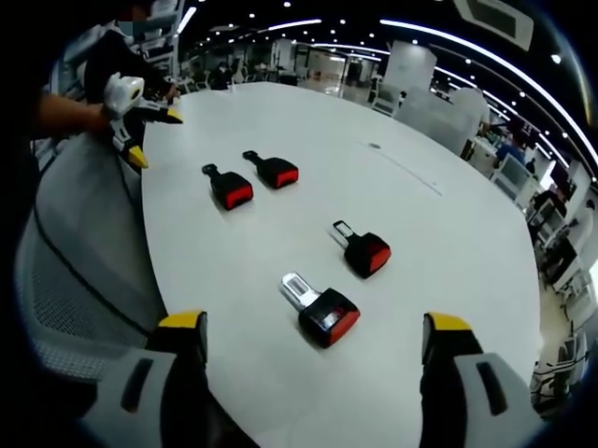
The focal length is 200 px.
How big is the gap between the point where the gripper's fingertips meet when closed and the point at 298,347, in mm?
70

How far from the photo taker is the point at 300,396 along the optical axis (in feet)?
0.438

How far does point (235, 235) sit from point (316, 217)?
119 millimetres

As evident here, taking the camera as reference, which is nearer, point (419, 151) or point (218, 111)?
point (419, 151)

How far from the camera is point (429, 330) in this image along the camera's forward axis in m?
0.069

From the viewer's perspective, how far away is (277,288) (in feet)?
0.688

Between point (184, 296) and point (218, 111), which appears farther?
point (218, 111)

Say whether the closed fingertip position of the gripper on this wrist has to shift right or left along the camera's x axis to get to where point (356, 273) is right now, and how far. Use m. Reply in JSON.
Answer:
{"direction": "right", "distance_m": 0.059}

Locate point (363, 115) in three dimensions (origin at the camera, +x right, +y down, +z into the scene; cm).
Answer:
(29.4, -57.3, 85.2)

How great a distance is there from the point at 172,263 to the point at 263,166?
21.8cm

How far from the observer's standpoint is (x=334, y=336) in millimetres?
159

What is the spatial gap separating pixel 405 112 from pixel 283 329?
126.6 cm

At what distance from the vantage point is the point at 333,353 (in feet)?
0.549

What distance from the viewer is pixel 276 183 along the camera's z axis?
0.316 meters

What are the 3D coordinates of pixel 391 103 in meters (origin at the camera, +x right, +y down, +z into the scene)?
(1.349, -1.963, 2.423)

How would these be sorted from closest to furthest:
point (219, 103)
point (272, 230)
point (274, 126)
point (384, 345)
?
point (384, 345) → point (272, 230) → point (274, 126) → point (219, 103)

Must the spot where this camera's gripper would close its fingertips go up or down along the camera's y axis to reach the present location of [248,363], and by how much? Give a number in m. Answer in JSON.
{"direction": "down", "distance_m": 0.066}

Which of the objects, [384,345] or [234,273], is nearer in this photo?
[384,345]

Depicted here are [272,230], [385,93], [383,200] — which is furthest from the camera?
[385,93]

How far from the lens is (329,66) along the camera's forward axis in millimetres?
4118

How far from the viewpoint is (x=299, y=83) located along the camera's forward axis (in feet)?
14.904

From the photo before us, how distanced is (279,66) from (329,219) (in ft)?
18.881

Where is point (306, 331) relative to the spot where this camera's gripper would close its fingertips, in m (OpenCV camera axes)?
(-0.004, 0.042, 0.054)

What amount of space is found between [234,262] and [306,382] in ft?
0.512

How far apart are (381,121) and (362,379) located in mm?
1005

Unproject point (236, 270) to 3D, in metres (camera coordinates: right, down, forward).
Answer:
(-0.080, 0.049, 0.218)

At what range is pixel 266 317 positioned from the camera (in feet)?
0.607
